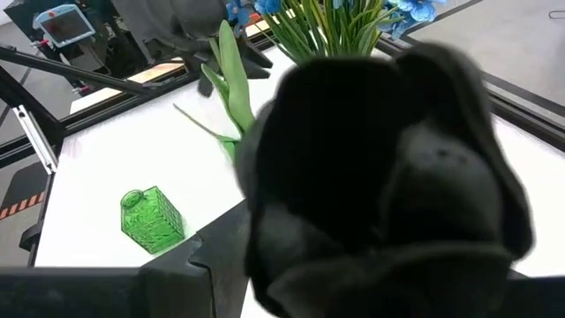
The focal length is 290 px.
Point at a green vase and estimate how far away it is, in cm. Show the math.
Location: (152, 219)
Edges: (131, 237), (170, 203)
Size in the image = √((170 - 131)² + (237 - 203)²) = 52 px
True size ≈ 6.4 cm
Depth = focal length · true size / size in the image = 290 · 6.4 / 52 = 35.7 cm
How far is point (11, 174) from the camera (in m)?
2.141
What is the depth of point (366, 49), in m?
0.274
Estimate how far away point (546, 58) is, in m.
1.675
